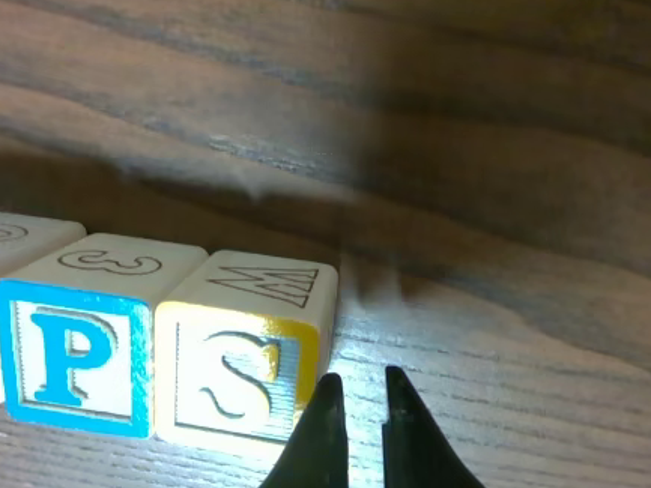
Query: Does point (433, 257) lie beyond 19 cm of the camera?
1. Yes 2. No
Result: 2
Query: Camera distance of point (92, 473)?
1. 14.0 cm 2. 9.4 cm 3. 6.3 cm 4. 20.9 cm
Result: 1
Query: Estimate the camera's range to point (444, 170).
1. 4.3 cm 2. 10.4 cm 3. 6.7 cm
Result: 2
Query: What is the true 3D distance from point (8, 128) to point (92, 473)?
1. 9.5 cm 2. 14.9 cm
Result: 1
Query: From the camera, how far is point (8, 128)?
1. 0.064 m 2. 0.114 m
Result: 2
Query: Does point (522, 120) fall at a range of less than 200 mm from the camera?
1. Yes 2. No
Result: 1
